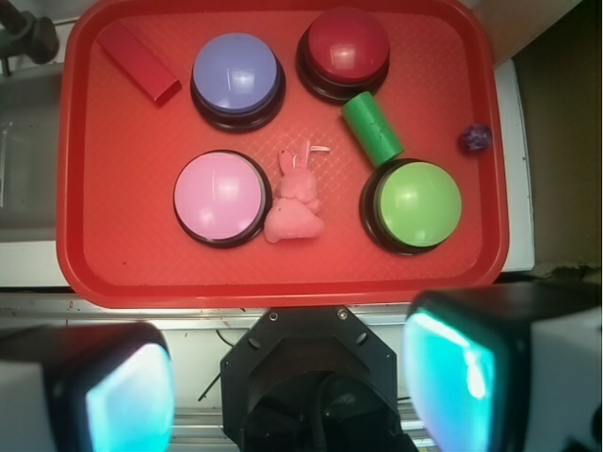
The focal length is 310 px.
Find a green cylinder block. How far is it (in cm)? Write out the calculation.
Pixel: (370, 128)
Endpoints: (352, 98), (389, 159)
Span in the image = √((389 - 352)² + (159 - 98)²) = 71 px
Physical span ≈ 6.1 cm
Distance = focal length × physical span / span in the image = 310 × 6.1 / 71 = 26.6 cm
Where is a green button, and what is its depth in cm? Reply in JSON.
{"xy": [416, 201], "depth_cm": 25.1}
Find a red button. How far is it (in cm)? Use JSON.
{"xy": [345, 48], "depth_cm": 25.0}
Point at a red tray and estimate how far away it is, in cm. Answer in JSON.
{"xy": [94, 273], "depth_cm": 27.1}
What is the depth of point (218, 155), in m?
0.250
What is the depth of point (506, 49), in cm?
26.3
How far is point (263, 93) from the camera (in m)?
0.255
